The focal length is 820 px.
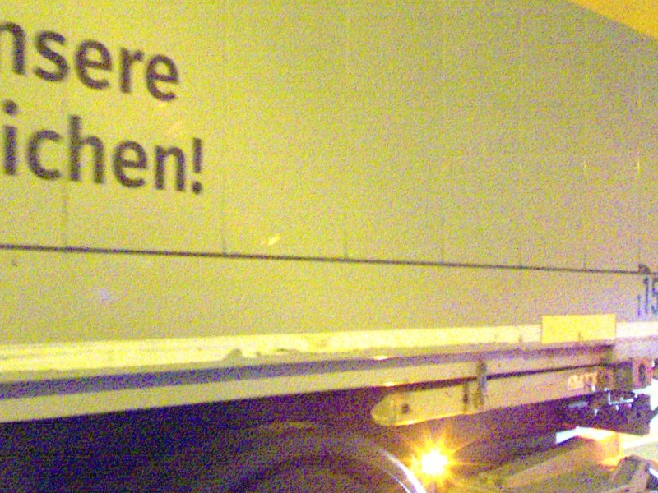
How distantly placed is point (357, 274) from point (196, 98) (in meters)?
0.71

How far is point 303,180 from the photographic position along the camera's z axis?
2186 millimetres

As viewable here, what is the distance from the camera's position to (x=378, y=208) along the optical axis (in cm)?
234

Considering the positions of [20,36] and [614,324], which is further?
[614,324]

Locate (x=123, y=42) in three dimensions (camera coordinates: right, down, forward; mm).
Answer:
(-435, -414, 1733)

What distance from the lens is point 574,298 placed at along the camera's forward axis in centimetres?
297

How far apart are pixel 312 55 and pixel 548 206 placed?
3.60 ft

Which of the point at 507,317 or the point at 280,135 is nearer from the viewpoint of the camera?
the point at 280,135

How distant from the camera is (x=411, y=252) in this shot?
242 centimetres

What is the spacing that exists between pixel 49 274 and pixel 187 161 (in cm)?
41

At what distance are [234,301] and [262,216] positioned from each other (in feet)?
0.72

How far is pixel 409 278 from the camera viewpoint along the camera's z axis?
2.40 meters

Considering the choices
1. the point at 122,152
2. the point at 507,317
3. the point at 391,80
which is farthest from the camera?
the point at 507,317

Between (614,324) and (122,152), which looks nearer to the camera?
(122,152)

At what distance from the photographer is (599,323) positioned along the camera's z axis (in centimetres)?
310

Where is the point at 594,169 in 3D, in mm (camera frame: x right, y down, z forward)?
(985, -271, 3099)

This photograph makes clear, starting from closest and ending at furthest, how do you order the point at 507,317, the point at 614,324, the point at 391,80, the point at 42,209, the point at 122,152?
the point at 42,209, the point at 122,152, the point at 391,80, the point at 507,317, the point at 614,324

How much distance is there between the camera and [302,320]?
6.59 ft

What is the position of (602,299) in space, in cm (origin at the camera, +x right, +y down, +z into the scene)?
(104, 20, 314)

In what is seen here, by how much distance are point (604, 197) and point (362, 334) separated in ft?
4.11

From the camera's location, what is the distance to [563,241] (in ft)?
9.64

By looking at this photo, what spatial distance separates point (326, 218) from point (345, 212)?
0.20ft

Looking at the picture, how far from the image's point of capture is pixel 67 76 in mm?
1725
